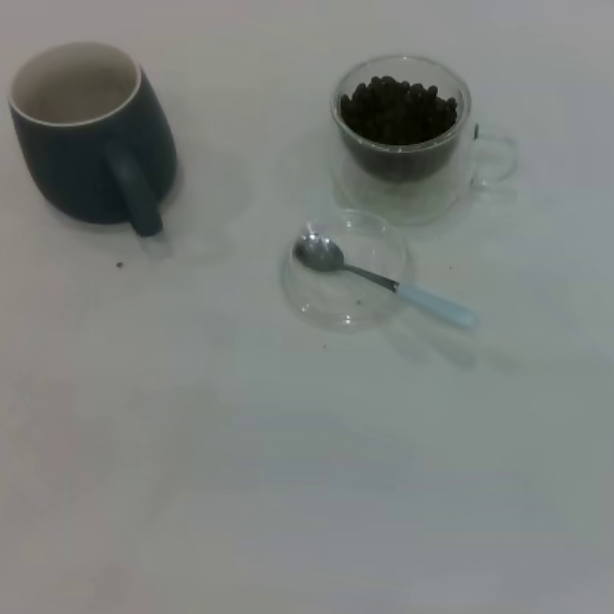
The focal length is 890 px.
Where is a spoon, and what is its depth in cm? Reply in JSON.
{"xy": [313, 250], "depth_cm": 58.0}
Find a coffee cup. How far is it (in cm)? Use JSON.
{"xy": [91, 125], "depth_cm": 51.9}
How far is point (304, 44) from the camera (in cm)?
68.9
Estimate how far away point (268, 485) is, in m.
0.499
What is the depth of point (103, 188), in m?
0.556
